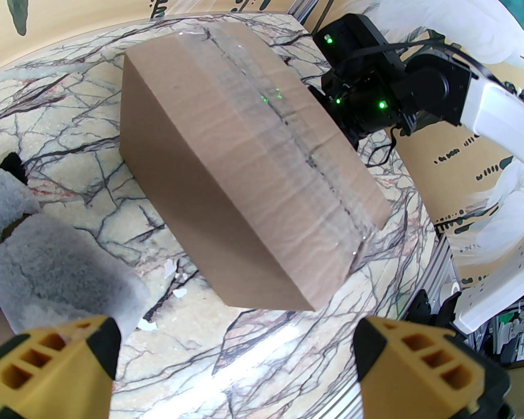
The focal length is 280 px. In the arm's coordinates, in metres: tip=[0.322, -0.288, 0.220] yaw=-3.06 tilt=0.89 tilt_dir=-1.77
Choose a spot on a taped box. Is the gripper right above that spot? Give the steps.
Taped box: at (245, 164)
Where the gripper would land: (161, 309)
Offset right in the picture ≈ 0.029 m
Offset up in the picture ≈ 0.093 m
Picture right, in the arm's axes = (cos(yaw), sin(yaw)) = (cos(-3.06), sin(-3.06)) = (-0.997, -0.082)
Picture up, in the arm's axes = (-sin(yaw), cos(yaw)) = (0.082, -0.997)
Move = offset right × picture right + offset up × picture up = 0.029 × (-0.997, -0.082) + 0.093 × (0.082, -0.997) = (-0.021, -0.095) m
New position = tip + move = (0.322, -0.288) + (-0.021, -0.095) = (0.301, -0.383) m
Length of the move = √((-0.021)² + (-0.095)²) = 0.097 m
Lined up (within 0.02 m)? 0.097 ≥ 0.02, so no
